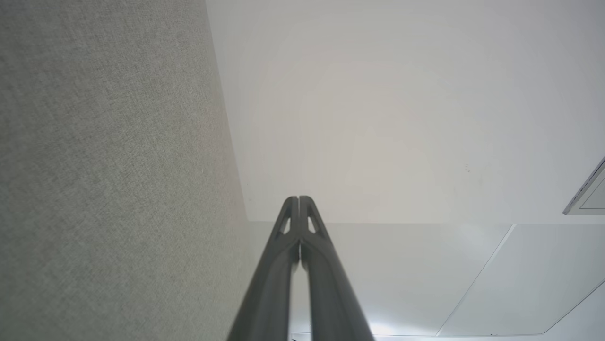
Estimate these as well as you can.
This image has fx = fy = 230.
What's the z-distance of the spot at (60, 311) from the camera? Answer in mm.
120 mm
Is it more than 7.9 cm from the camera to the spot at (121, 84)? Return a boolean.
True
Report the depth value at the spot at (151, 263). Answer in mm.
192 mm
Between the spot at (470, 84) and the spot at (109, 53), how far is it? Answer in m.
0.55 m
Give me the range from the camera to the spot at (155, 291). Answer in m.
0.20 m
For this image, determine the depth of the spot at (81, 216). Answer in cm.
13 cm
